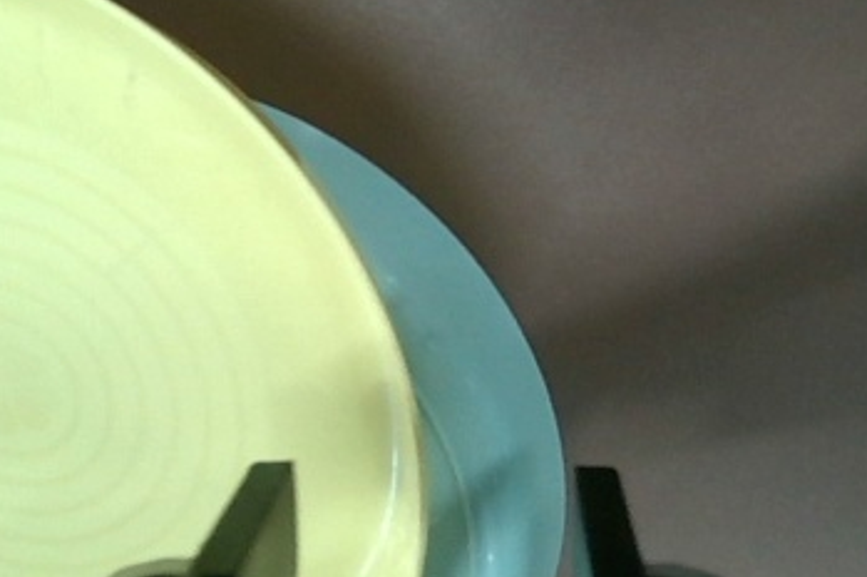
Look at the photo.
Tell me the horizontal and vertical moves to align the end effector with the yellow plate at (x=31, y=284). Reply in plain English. 8.3 cm to the left and 3.3 cm up.
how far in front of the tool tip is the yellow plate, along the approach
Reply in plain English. Looks like 3.3 cm.
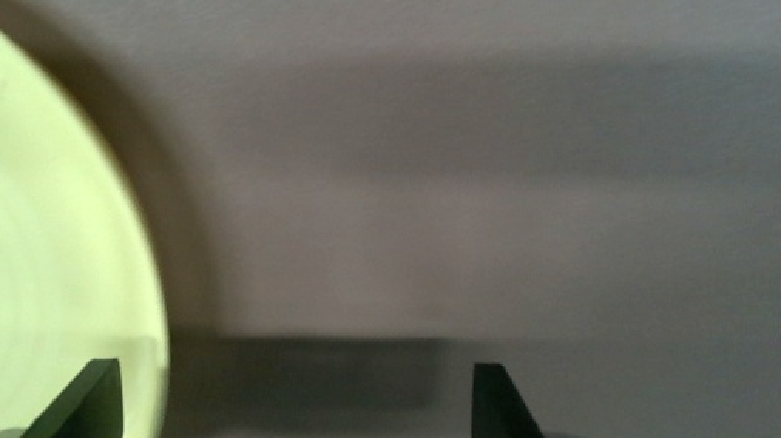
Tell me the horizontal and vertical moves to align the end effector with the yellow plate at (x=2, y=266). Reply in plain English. 8.0 cm to the left and 3.2 cm up.
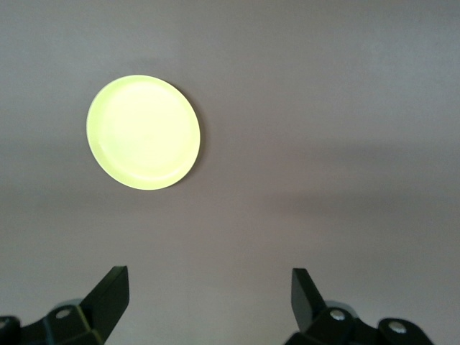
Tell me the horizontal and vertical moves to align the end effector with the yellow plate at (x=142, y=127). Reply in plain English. 13.5 cm to the left and 10.1 cm up.
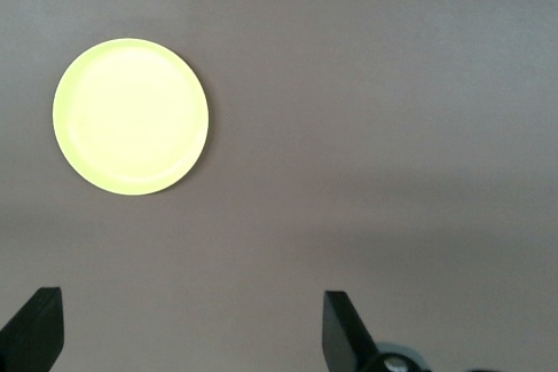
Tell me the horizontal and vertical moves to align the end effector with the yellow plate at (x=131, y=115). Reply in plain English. 10.2 cm to the left and 4.7 cm up.
